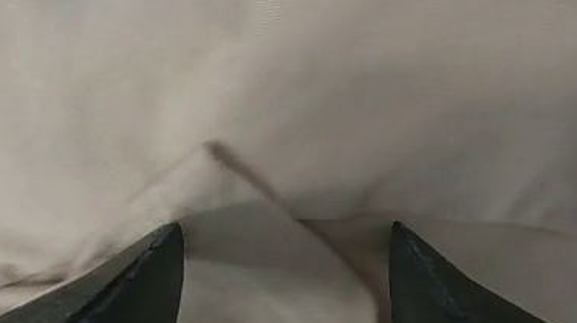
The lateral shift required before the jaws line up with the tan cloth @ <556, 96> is 6.1 centimetres to the right.
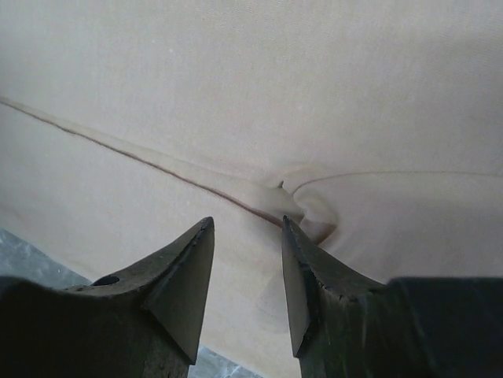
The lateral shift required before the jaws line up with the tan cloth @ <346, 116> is 4.6 centimetres to the right.
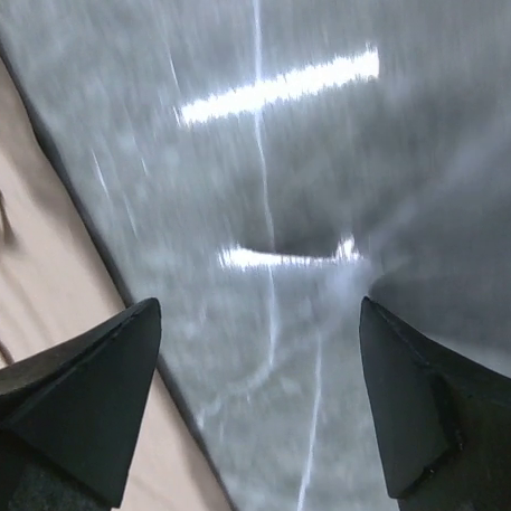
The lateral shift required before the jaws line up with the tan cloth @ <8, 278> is 14.2 centimetres to the left.
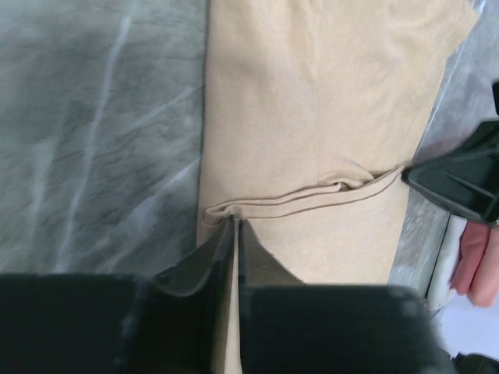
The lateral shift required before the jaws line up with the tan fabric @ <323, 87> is 4.6 centimetres to the right.
